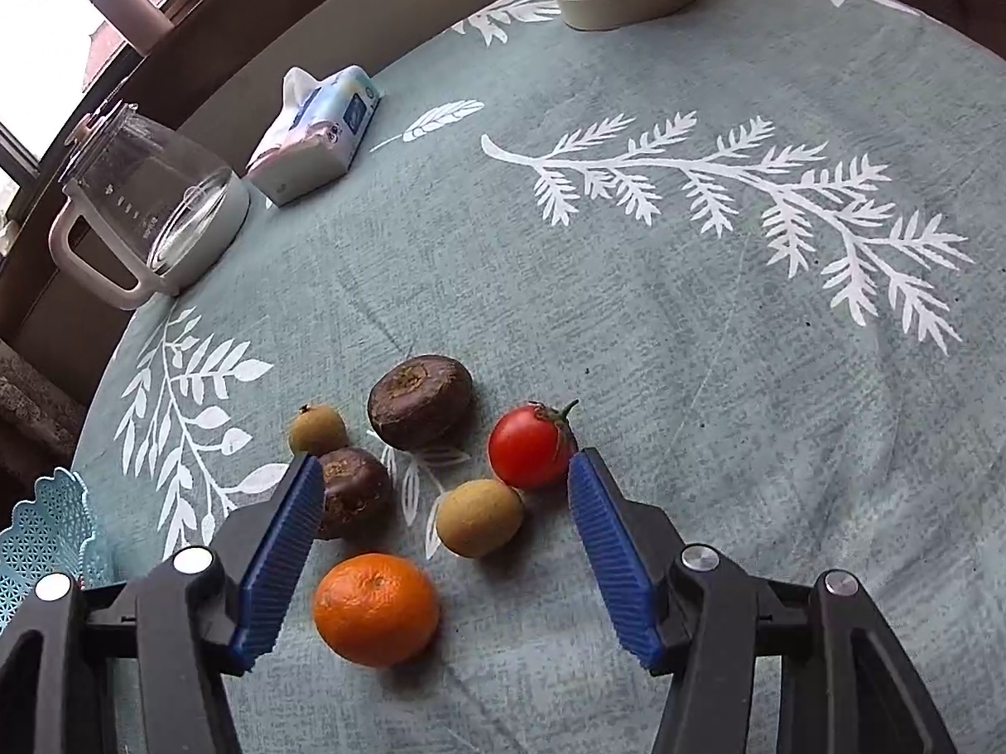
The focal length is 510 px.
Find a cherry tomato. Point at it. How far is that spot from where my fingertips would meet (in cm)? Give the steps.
Where the fingertips would meet: at (449, 469), depth: about 12.9 cm
Cherry tomato: at (529, 447), depth: about 15.4 cm
Ahead = object depth - fingertip depth = 15.4 - 12.9 = 2.5 cm
Right of the fingertips: about 2.5 cm
Down from the fingertips: about 0.0 cm
Total distance = sqrt(ahead^2 + right^2 + down^2) = sqrt(2.5^2 + 2.5^2 + 0.0^2) = 3.5 cm
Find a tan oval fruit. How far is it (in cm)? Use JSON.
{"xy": [480, 518], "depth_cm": 14.9}
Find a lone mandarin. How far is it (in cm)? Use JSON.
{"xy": [377, 609], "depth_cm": 13.6}
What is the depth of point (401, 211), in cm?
30.9
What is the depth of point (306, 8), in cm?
54.5
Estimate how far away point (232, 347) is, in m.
0.339
